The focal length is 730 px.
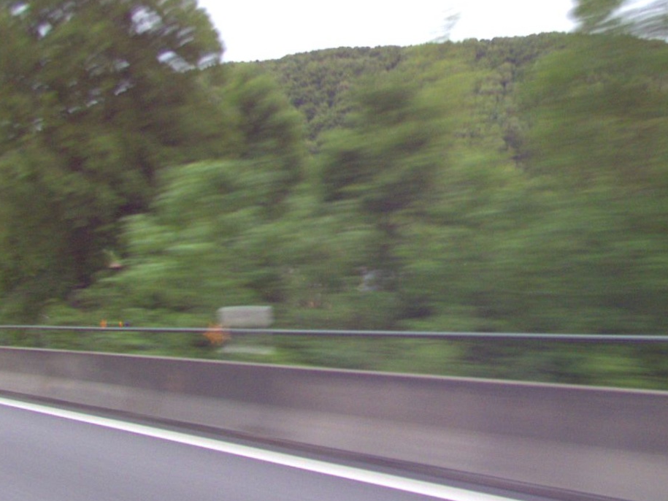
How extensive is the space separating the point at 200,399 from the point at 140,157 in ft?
67.5

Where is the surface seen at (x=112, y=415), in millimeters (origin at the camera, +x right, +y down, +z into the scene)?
(-3117, 2292, 10661)

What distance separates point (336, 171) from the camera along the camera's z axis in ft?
72.5

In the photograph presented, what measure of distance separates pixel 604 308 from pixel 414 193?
6.78 meters

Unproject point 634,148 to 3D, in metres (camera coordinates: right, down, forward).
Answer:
(7.23, -2.40, 17.06)

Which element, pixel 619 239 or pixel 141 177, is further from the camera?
pixel 141 177

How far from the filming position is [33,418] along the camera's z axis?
1085 cm

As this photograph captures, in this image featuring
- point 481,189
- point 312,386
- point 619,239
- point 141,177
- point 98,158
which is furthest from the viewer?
point 141,177

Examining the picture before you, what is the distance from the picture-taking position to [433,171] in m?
21.4

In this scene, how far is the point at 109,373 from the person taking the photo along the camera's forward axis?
11.2 metres

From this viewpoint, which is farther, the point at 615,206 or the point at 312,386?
the point at 615,206

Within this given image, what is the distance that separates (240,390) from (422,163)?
13.2 metres

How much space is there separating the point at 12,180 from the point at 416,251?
12426mm

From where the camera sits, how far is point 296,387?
7955 millimetres

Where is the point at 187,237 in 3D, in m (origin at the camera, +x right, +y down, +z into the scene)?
(-3.29, -0.26, 17.16)

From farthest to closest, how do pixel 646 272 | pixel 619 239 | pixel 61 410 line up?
pixel 646 272, pixel 619 239, pixel 61 410

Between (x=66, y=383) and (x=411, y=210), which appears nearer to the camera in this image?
(x=66, y=383)

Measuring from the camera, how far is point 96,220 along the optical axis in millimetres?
30437

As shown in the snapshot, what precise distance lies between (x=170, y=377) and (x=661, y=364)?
37.6 ft

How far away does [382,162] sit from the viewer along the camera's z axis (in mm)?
21621

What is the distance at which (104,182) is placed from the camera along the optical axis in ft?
86.6

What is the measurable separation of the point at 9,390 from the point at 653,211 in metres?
13.6

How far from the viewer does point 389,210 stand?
68.4 feet
